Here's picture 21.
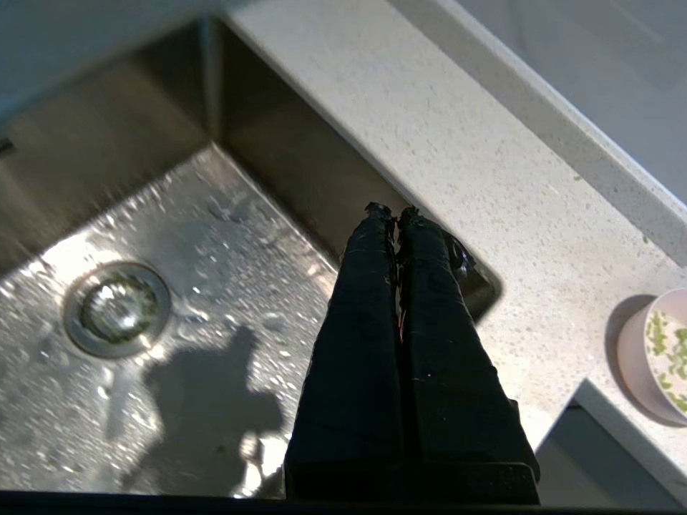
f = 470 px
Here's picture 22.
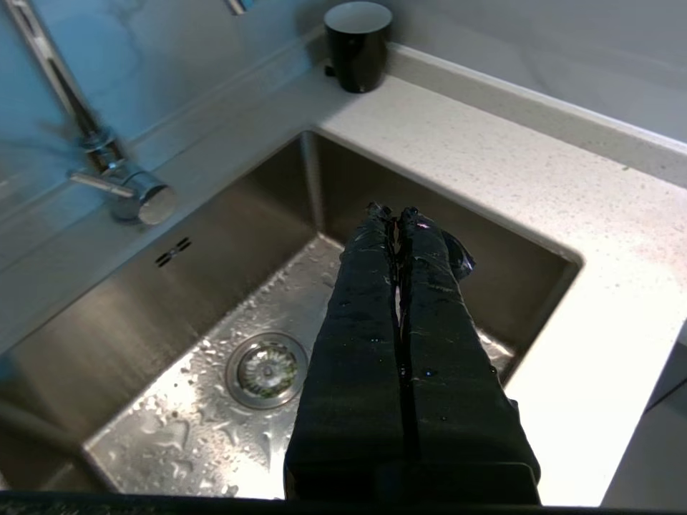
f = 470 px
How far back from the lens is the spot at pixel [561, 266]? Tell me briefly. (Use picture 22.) Estimated at 504 mm.
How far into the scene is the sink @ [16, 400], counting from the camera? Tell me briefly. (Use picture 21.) 495 mm or so.
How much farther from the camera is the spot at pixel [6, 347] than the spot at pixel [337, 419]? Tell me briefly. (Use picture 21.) Estimated 432 mm.
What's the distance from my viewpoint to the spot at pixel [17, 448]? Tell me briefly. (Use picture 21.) Around 482 mm.
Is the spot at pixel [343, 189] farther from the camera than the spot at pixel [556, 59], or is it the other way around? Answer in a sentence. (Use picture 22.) That's the spot at pixel [343, 189].
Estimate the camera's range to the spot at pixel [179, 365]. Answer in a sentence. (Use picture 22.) Its depth is about 666 mm.
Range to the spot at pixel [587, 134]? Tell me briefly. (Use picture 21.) Roughly 446 mm from the viewpoint.
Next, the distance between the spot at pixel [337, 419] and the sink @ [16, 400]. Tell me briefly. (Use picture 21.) Looks like 562 mm.
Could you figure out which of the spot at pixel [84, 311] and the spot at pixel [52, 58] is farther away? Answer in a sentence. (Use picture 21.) The spot at pixel [84, 311] is more distant.
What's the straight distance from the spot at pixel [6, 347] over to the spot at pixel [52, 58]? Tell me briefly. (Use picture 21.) About 314 mm apart.
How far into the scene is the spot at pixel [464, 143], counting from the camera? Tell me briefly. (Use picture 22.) Close to 596 mm.
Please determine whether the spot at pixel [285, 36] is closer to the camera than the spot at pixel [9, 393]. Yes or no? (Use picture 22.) no
